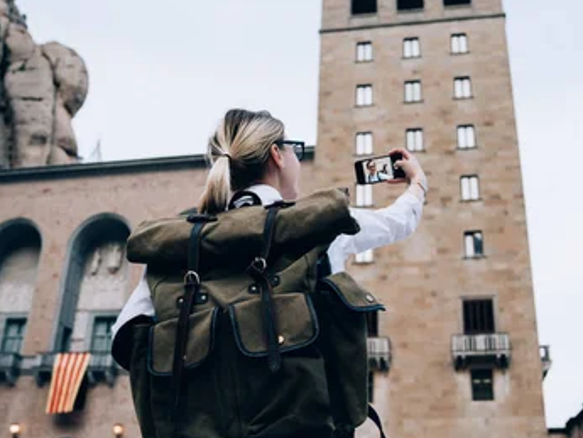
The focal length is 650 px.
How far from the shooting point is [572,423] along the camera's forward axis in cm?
4093

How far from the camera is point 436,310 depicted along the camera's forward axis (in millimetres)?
28362

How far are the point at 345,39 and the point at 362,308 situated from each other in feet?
116

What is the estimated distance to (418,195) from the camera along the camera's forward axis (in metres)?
2.77

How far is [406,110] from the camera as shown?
32753 millimetres

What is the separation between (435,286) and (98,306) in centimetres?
1748

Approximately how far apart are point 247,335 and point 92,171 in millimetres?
35600

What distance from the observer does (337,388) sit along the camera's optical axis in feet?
6.94

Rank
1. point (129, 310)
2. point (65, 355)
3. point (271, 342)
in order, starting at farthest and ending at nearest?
1. point (65, 355)
2. point (129, 310)
3. point (271, 342)

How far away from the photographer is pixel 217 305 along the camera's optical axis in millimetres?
2155

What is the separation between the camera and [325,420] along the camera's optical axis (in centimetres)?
194

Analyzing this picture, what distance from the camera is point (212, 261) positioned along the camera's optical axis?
223 cm

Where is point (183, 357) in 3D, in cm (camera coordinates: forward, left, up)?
(210, 34, -44)

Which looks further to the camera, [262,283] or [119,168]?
[119,168]

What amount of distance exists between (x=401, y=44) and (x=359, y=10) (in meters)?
4.38

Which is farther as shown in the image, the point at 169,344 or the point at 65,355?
the point at 65,355

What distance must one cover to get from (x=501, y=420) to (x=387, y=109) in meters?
16.0

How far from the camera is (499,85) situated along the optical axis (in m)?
32.2

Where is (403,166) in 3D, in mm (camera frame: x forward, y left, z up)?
(2990, -526, 247)

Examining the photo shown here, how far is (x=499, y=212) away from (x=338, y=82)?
11.3m

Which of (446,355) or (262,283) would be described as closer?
(262,283)

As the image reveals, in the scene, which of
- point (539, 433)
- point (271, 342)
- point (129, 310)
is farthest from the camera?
point (539, 433)

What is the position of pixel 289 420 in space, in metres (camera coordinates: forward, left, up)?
(1.91, 0.00, -0.59)
